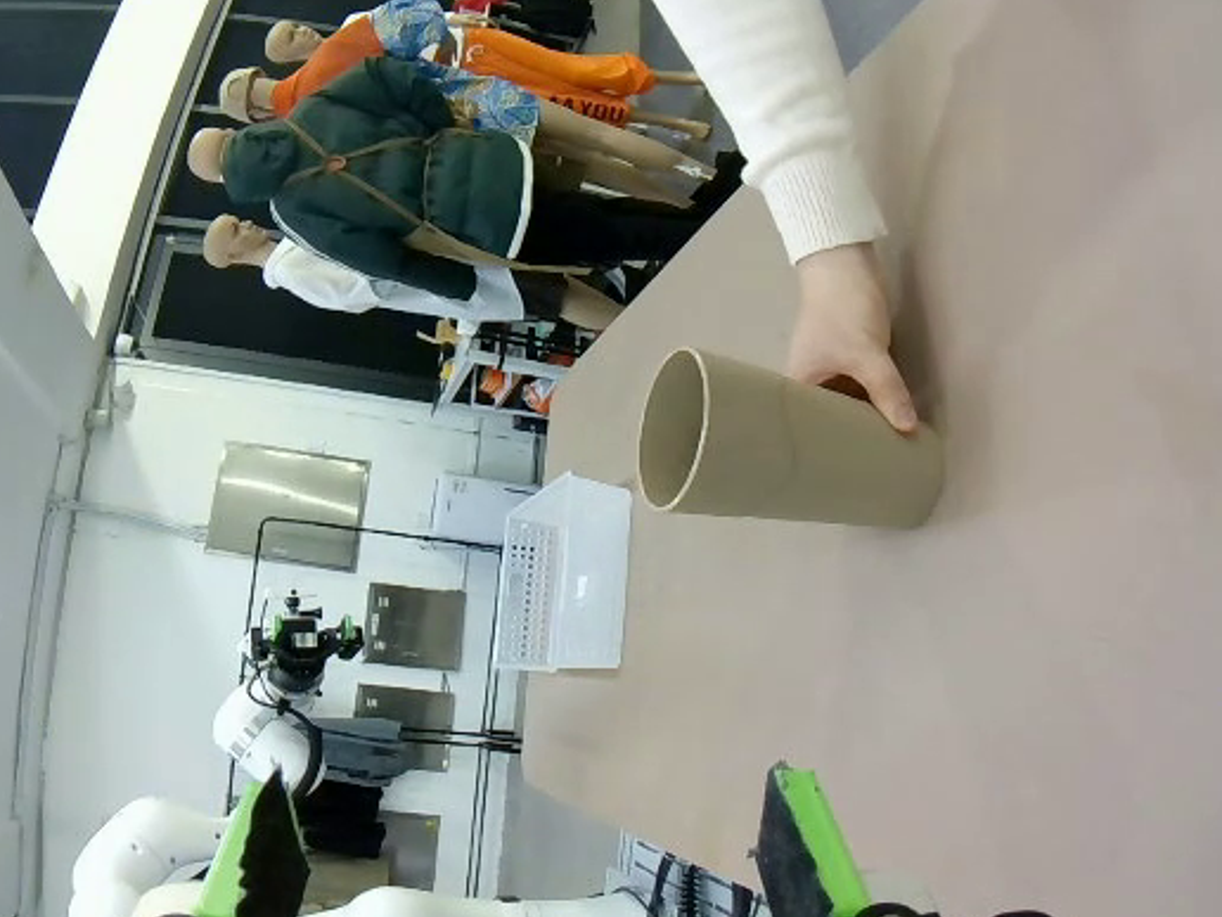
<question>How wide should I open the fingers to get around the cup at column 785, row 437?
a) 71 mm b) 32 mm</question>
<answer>a</answer>
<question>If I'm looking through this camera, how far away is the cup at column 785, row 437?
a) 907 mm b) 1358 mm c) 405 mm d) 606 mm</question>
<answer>c</answer>
